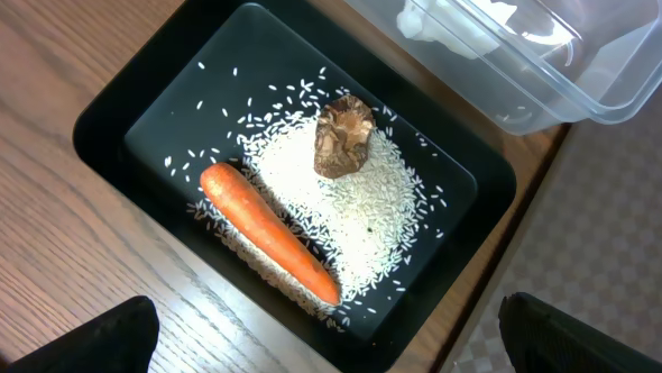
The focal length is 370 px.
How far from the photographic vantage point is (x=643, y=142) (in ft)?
1.010

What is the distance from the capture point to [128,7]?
11.47 inches

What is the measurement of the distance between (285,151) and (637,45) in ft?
0.846

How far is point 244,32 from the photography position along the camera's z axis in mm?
295

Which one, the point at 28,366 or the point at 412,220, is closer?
the point at 28,366

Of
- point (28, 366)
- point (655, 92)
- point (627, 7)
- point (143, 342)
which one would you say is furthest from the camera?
point (655, 92)

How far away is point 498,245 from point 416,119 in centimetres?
12.1

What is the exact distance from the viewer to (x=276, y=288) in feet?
0.917

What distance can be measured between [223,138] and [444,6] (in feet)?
0.598

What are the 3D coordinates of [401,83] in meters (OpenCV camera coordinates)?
(0.052, -0.076, 0.269)

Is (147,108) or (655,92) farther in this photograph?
(655,92)

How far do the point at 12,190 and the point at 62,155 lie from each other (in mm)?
44

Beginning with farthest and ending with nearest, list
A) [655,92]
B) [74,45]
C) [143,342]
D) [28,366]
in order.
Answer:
[655,92] > [74,45] > [143,342] > [28,366]

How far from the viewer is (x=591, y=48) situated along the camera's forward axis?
0.977 feet

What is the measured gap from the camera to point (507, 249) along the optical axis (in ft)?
0.955

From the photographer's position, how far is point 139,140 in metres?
0.282

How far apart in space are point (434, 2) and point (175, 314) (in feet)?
0.933

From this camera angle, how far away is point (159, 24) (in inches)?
11.49

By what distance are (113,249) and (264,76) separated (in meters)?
0.177

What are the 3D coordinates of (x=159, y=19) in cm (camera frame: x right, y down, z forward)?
(-13.9, -13.5, 29.2)

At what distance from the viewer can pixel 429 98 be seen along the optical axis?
0.263 m

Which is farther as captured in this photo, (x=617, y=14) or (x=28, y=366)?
(x=617, y=14)

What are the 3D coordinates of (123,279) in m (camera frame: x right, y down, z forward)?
(-0.157, 0.070, 0.275)
